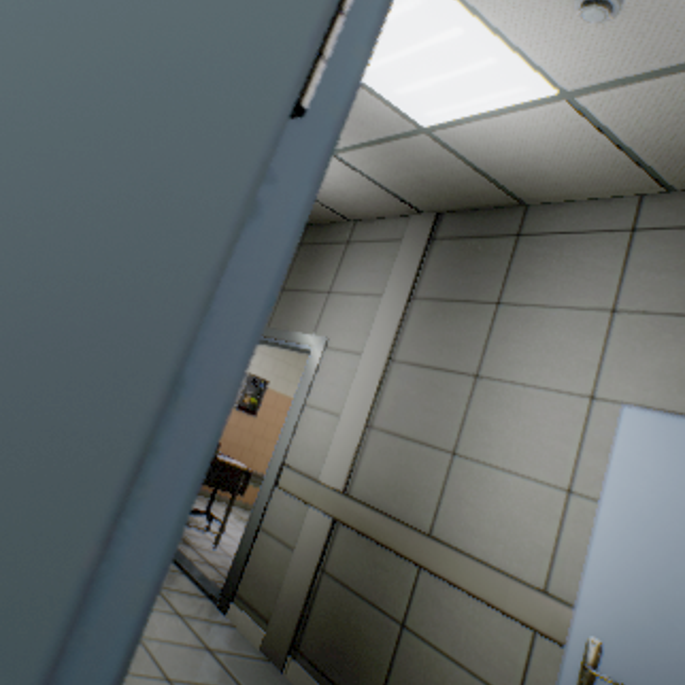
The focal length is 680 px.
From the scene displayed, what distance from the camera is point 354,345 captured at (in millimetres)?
5453

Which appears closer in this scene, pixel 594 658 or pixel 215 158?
pixel 215 158

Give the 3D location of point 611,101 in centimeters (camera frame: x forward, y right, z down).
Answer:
(306, 124, -113)

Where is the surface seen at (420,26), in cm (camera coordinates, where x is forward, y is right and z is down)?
(296, 36, -147)

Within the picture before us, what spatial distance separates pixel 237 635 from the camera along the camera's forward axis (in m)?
5.12

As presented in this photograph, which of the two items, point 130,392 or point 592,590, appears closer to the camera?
point 130,392

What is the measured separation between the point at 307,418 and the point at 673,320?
2930 mm

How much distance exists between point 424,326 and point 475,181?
1093mm

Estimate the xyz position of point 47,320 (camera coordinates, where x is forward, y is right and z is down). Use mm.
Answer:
(362, -159, -14)

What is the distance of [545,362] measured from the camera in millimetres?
4006

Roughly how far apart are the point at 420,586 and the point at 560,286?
190 cm

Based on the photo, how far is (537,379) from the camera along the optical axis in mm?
4013

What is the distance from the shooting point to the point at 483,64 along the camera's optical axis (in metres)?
3.10

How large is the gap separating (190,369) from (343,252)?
561 cm

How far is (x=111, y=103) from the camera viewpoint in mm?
366

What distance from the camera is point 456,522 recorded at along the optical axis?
13.5 feet

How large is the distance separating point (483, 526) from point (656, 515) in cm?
109

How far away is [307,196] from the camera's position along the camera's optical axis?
0.57 metres

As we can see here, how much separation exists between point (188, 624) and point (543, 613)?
2499mm

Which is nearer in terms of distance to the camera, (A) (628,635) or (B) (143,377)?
(B) (143,377)

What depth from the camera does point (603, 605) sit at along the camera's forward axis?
10.2 ft

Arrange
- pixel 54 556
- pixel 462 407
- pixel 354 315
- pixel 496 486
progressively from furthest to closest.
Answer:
pixel 354 315 → pixel 462 407 → pixel 496 486 → pixel 54 556

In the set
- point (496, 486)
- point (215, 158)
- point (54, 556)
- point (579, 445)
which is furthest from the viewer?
point (496, 486)
